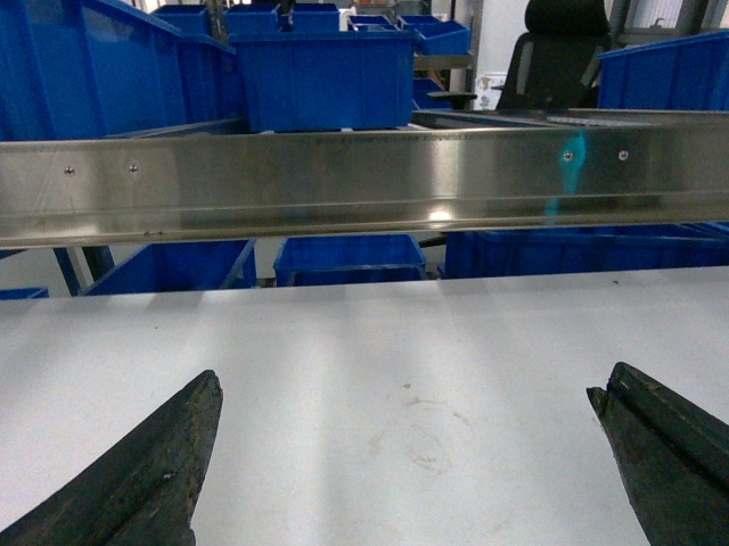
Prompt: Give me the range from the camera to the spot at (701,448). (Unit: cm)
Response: Approximately 7.6 centimeters

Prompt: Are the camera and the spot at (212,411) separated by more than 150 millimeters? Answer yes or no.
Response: No

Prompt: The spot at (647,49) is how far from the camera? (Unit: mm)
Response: Approximately 1045 millimeters

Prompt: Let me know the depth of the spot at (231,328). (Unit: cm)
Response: Approximately 46.9 centimeters

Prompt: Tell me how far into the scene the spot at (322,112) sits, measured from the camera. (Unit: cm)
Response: Approximately 87.5 centimeters

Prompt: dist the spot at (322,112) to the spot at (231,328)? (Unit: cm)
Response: Approximately 55.4 centimeters

